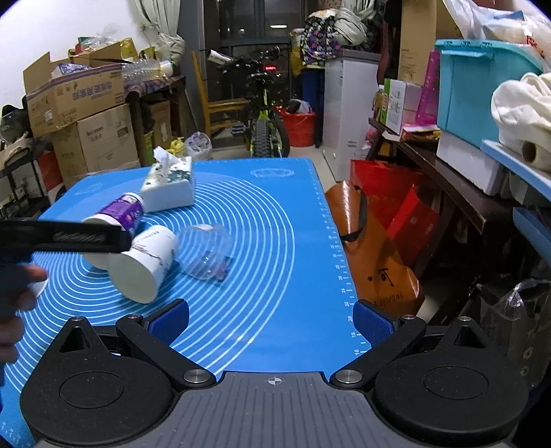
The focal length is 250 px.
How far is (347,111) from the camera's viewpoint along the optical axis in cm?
126.4

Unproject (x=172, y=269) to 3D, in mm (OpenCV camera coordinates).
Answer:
(-129, 34, 308)

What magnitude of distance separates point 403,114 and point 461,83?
1.140 ft

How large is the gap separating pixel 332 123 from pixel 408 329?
1729 mm

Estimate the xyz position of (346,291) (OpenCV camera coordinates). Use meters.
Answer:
(0.080, 0.054, 0.273)

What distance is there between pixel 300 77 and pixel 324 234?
2.253 m

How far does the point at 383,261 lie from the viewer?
648 millimetres

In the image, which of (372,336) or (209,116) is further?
(209,116)

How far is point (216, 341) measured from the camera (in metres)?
0.227

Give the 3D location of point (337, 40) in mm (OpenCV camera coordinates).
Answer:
(447, -1420, 1367)

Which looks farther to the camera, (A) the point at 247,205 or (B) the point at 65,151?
(B) the point at 65,151

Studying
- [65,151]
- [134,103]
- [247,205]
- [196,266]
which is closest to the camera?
[196,266]

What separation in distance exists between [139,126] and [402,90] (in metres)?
1.315

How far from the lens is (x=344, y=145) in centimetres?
140.4

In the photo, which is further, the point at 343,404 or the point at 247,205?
the point at 247,205

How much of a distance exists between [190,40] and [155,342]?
8.270ft

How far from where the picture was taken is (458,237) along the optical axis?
599mm

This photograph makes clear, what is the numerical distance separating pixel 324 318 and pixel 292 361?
59mm

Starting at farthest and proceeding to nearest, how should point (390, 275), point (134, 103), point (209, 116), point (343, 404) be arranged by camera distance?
point (209, 116) > point (134, 103) > point (390, 275) > point (343, 404)

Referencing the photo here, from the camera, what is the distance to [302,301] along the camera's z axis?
0.265 meters

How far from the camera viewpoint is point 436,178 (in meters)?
0.566

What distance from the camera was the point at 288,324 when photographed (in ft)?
0.794

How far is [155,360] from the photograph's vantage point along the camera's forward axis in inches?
2.42
